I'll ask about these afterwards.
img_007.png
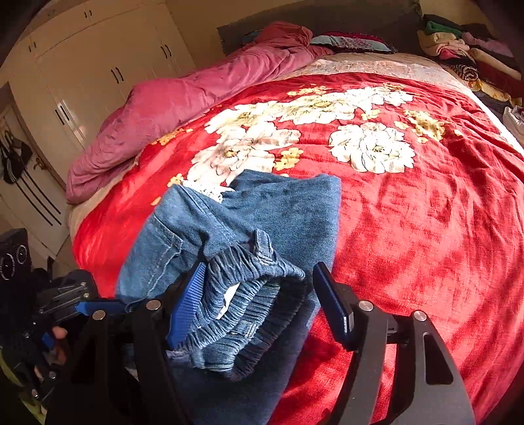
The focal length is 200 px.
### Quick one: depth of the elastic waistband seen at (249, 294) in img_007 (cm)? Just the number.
11.8

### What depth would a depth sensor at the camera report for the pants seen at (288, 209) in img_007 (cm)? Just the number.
15.7

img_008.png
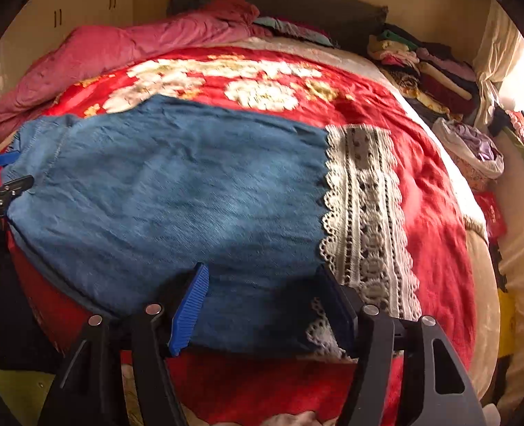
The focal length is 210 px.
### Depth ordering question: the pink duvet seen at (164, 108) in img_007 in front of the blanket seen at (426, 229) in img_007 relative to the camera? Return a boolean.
false

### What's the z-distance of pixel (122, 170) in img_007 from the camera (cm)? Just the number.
53.7

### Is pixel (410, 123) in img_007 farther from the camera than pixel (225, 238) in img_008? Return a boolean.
true

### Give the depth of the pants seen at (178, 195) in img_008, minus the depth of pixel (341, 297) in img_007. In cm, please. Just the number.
5.4

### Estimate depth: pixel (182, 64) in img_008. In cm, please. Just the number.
35.2

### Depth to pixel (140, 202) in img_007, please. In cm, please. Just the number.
30.1

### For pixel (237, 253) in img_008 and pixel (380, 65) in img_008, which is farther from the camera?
pixel (380, 65) in img_008

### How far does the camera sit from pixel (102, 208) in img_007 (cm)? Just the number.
35.4

